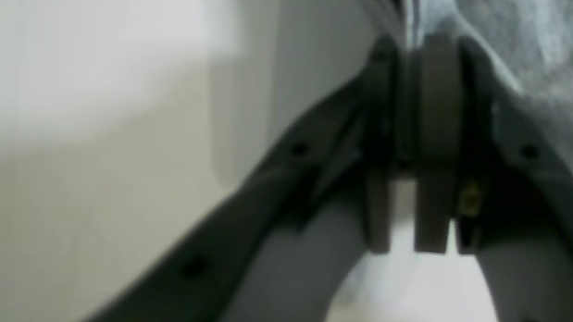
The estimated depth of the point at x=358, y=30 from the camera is 111 millimeters.
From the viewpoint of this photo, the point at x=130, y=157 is 124 millimeters away.
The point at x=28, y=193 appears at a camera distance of 128 millimeters.
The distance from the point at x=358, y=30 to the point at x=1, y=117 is 82 millimeters.
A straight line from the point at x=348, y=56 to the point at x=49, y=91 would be 67 millimeters long.
